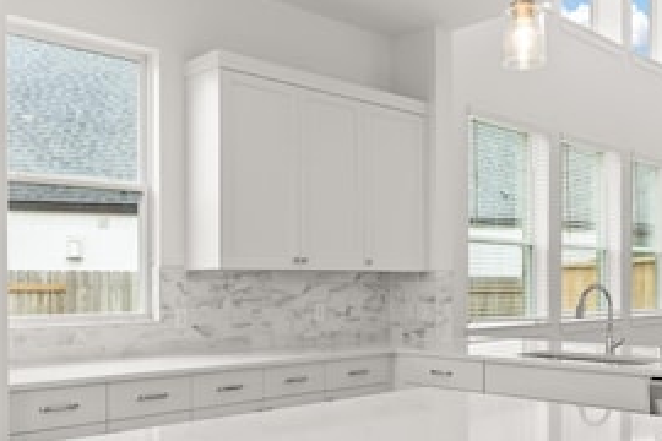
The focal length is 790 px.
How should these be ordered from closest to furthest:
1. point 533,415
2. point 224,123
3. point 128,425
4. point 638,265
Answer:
point 533,415 < point 128,425 < point 224,123 < point 638,265

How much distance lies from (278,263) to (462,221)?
1751 mm

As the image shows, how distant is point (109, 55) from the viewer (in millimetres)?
4214

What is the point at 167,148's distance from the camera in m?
4.30

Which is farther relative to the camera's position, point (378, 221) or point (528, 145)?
point (528, 145)

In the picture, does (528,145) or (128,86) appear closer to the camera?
(128,86)

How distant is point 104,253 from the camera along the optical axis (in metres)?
4.11

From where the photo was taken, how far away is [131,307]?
4199 mm

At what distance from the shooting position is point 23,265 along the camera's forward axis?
12.6 feet

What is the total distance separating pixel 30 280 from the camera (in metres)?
3.84

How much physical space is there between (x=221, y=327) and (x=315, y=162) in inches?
42.2

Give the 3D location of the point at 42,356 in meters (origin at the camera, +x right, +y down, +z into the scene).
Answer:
(-1.35, 0.65, 3.80)

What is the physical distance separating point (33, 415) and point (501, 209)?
3953mm

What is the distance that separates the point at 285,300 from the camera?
482 cm

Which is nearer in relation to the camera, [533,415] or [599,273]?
[533,415]

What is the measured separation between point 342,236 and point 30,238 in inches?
67.0

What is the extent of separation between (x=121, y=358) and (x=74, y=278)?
459mm

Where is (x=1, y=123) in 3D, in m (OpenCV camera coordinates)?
(-1.28, -0.37, 3.24)

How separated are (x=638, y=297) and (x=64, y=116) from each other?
5.86 meters

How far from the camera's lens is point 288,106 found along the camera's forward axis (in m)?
4.48

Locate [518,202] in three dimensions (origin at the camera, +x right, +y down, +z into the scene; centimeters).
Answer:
(152, -14, 633)

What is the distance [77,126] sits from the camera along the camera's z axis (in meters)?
4.07

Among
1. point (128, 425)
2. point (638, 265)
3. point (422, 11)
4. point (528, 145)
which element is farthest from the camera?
point (638, 265)
